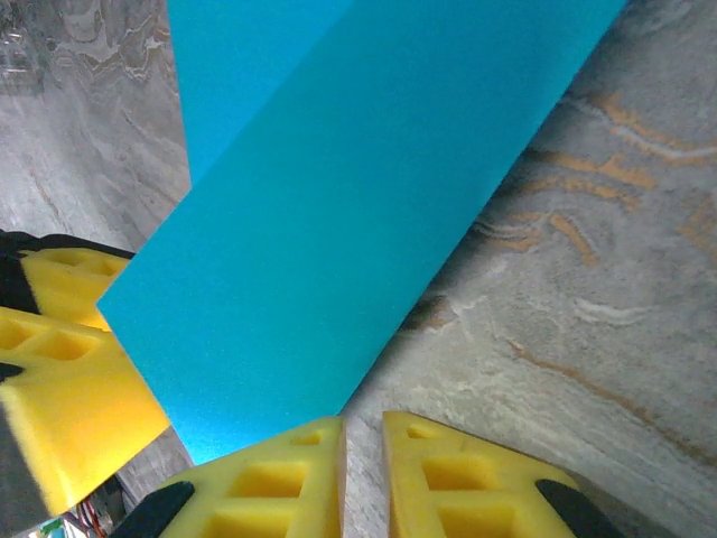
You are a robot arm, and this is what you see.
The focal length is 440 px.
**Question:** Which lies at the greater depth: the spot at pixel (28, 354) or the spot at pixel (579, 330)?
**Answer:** It's the spot at pixel (28, 354).

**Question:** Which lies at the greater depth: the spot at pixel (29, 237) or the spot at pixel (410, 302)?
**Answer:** It's the spot at pixel (29, 237).

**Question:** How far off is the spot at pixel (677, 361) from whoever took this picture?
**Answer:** I'd say 2.1 in.

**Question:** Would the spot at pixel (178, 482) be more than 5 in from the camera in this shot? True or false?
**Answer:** false

